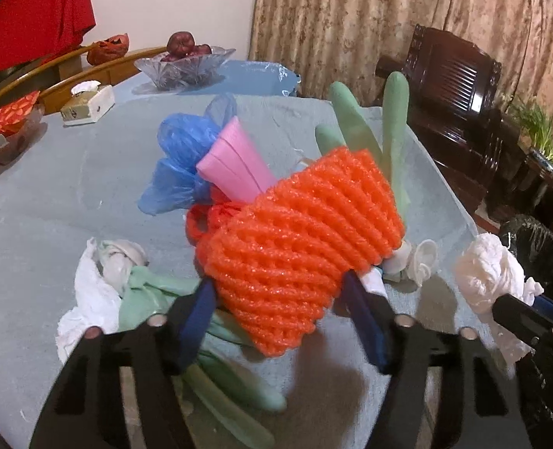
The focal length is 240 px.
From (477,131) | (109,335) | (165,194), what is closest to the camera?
(109,335)

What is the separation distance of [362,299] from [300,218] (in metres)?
0.042

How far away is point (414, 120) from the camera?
0.955 meters

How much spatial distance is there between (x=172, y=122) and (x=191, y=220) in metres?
0.085

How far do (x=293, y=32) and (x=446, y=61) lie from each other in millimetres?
1358

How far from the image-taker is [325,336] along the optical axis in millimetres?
136

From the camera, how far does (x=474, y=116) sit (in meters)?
1.057

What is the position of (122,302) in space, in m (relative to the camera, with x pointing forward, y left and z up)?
(0.104, 0.083, -0.043)

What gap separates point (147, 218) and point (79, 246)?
7.6cm

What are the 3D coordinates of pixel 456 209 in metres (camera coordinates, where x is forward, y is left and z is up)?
(0.201, -0.194, 0.014)

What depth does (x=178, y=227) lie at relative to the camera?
187 mm

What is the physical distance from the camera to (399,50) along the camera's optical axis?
4.228ft

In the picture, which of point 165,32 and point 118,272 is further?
point 165,32

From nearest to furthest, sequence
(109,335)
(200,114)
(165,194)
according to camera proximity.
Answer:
1. (109,335)
2. (165,194)
3. (200,114)

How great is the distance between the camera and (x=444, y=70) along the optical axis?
1062 mm

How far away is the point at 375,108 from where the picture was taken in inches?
14.57

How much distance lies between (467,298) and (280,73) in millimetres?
919

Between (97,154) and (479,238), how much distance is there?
1.428ft

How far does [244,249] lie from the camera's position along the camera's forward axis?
3.60 inches

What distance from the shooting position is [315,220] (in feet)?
0.319

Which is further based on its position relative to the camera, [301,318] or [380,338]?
[301,318]

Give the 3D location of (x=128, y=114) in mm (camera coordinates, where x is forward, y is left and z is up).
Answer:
(350, 280, 203)

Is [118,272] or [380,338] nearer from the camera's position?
[380,338]
